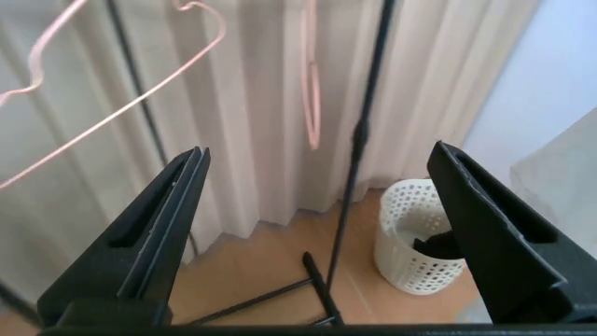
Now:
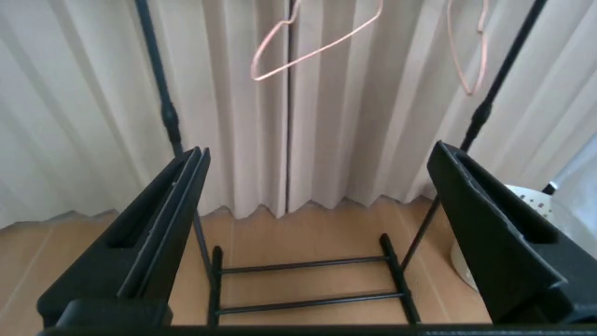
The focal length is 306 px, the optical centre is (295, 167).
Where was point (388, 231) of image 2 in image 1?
[310, 247]
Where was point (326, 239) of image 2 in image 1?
[245, 274]
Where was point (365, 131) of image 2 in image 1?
[261, 151]
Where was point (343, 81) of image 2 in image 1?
[217, 106]
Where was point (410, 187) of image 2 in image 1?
[325, 196]
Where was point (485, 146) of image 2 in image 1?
[388, 142]
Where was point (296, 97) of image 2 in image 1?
[163, 134]
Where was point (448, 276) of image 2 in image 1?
[375, 283]
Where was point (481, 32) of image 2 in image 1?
[355, 33]
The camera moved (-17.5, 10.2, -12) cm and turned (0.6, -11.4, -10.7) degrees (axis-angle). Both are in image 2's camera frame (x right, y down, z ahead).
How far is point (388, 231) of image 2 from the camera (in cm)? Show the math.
In image 1: (310, 247)
Lens distortion: small
Without the rotation = (310, 247) rotated by (-0.6, 11.4, 10.7) degrees = (356, 260)
Shift in x = 356 - 388 = -32 px
Pixels from centre = 356 - 295 = 61 px
Depth = (focal length * move right - pixels from centre * move ahead) / shift = (306 * (-17.5) - 61 * (-12)) / (-32) = (-5355 - (-732)) / (-32) = -4623 / (-32) = 144.5 cm
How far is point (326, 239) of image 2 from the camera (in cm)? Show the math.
In image 1: (245, 274)
Lens distortion: small
Without the rotation = (245, 274) rotated by (-0.6, 11.4, 10.7) degrees = (287, 270)
Shift in x = 287 - 326 = -39 px
Pixels from centre = 287 - 295 = -8 px
Depth = (focal length * move right - pixels from centre * move ahead) / shift = (306 * (-17.5) - (-8) * (-12)) / (-39) = (-5355 - 96) / (-39) = -5451 / (-39) = 139.8 cm
